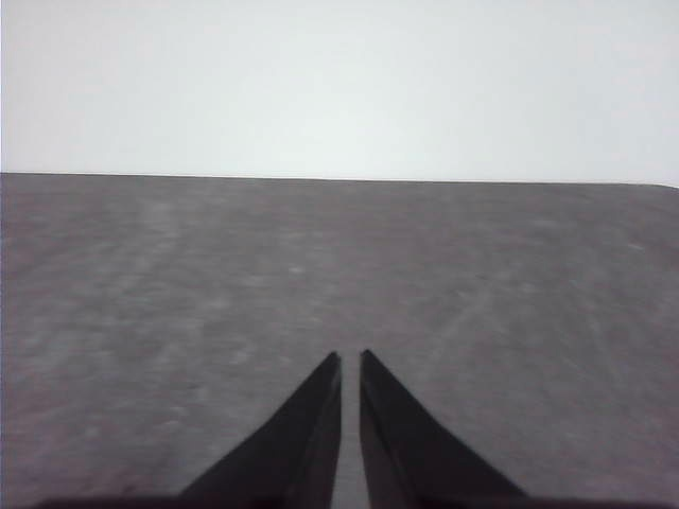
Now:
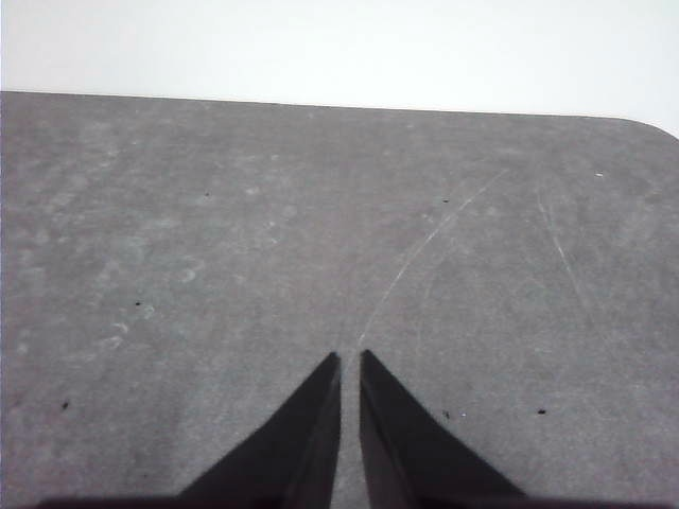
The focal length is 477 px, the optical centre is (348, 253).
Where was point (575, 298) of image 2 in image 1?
[610, 381]
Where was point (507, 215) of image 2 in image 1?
[541, 292]
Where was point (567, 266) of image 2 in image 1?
[601, 347]
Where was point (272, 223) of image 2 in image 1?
[315, 302]
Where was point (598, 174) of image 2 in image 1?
[634, 246]
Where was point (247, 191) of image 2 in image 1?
[293, 270]
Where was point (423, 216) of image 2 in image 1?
[458, 294]
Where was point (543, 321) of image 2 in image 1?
[577, 407]
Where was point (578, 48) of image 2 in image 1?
[609, 120]
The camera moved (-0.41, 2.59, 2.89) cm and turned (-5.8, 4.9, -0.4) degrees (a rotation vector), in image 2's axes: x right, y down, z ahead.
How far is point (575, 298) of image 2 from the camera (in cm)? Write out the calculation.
Match in image 1: (610, 381)
Lens distortion: small
Corrected for the turn = (610, 381) rotated by (5.8, -4.9, 0.4) degrees = (554, 328)
Parallax in y = 328 - 298 = 30 px
Pixels from centre = 328 - 253 = 75 px
Depth = (focal length × move down - pixels from centre × move ahead) / parallax = (477 × 2.59 - 75 × 2.89) / 30 = (1235.43 - 216.75) / 30 = 1018.68 / 30 = 34.0 cm
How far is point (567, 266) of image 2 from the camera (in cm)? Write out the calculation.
Match in image 1: (601, 347)
Lens distortion: small
Corrected for the turn = (601, 347) rotated by (5.8, -4.9, 0.4) degrees = (547, 296)
Parallax in y = 296 - 266 = 30 px
Pixels from centre = 296 - 253 = 43 px
Depth = (focal length × move down - pixels from centre × move ahead) / parallax = (477 × 2.59 - 43 × 2.89) / 30 = (1235.43 - 124.27) / 30 = 1111.16 / 30 = 37.0 cm
